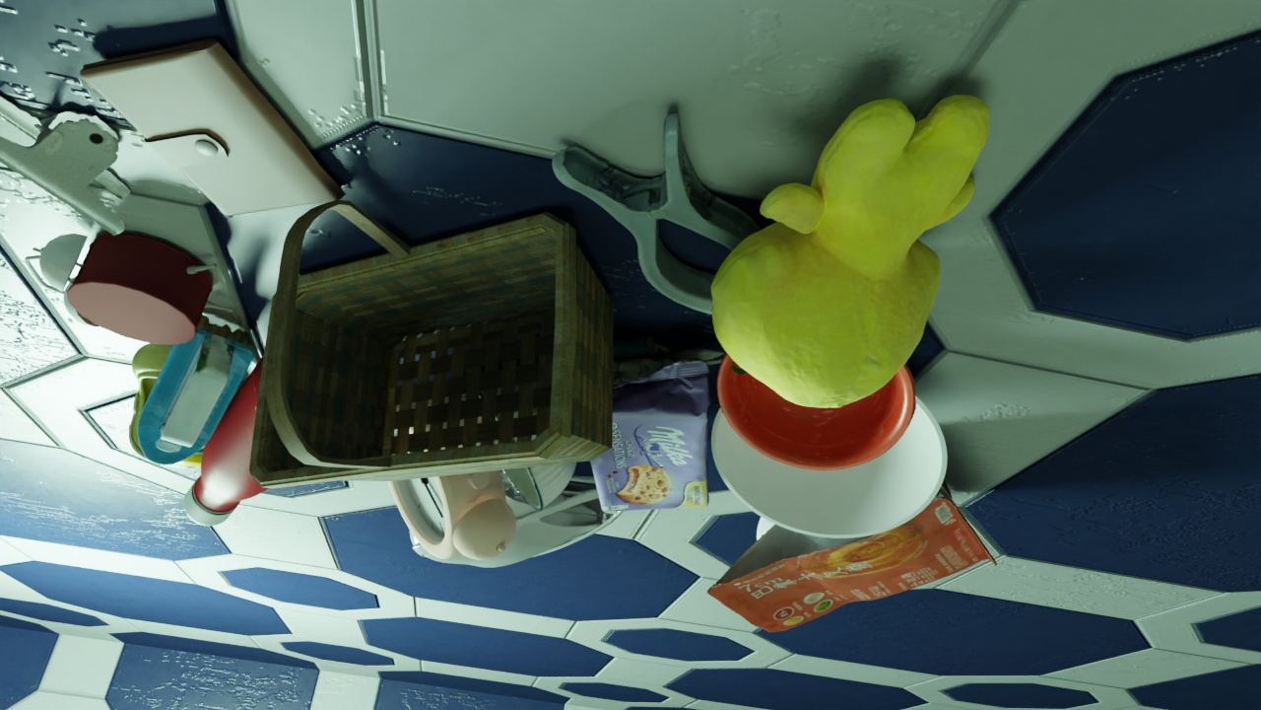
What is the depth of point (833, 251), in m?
0.434
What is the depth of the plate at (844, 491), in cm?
69.8
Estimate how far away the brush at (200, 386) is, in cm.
70.9
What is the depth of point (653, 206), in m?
0.515
